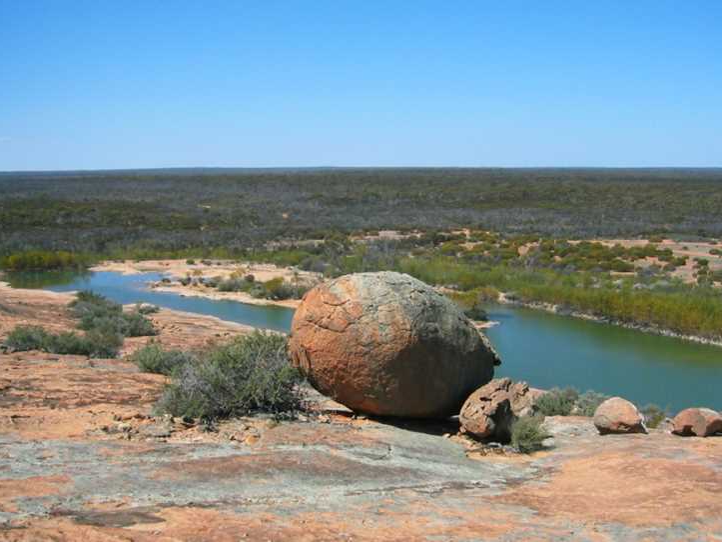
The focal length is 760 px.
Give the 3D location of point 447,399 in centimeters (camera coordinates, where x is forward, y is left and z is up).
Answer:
(1120, -127, -188)

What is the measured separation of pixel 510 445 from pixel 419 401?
4.58 ft

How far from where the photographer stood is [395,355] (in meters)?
10.5

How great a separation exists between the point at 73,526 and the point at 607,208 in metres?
76.5

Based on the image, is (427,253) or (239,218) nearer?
(427,253)

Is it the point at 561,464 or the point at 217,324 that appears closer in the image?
the point at 561,464

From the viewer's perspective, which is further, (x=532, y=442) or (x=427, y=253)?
(x=427, y=253)

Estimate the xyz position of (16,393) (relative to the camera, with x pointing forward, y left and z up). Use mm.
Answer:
(10799, 4866, -1728)

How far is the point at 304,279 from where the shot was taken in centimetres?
3582

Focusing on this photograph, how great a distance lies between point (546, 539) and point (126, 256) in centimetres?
4121

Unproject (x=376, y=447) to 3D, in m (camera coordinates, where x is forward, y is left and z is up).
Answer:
(9.58, -0.20, -2.21)

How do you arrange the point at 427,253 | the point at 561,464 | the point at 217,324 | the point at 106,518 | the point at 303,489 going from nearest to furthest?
the point at 106,518 → the point at 303,489 → the point at 561,464 → the point at 217,324 → the point at 427,253

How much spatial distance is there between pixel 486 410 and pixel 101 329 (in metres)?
12.8

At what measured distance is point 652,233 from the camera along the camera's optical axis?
5533 cm

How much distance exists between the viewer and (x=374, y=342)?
10.6 meters

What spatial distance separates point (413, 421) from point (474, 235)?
4376 centimetres

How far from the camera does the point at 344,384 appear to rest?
10.9 metres

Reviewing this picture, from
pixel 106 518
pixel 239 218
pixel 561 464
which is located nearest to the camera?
pixel 106 518

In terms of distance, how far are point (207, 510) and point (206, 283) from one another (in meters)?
29.7

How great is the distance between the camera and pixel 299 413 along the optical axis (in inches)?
425

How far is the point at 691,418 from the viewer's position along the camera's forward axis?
1145cm

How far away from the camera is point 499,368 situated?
2263 cm

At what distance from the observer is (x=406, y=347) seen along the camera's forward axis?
416 inches
